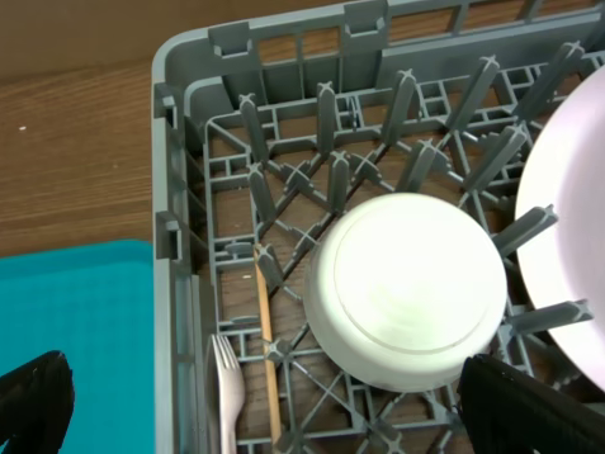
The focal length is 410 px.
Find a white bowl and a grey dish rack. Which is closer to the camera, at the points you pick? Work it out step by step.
White bowl: at (411, 296), depth ≈ 21.3 cm
Grey dish rack: at (170, 149), depth ≈ 26.9 cm
Depths: 21.3 < 26.9
Closer to the camera: white bowl
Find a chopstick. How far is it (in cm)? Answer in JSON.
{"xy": [268, 353], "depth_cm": 27.5}
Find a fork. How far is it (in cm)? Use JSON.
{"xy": [228, 391], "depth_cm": 26.2}
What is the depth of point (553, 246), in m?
0.26
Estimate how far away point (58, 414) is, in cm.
8.9
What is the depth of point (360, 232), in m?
0.23
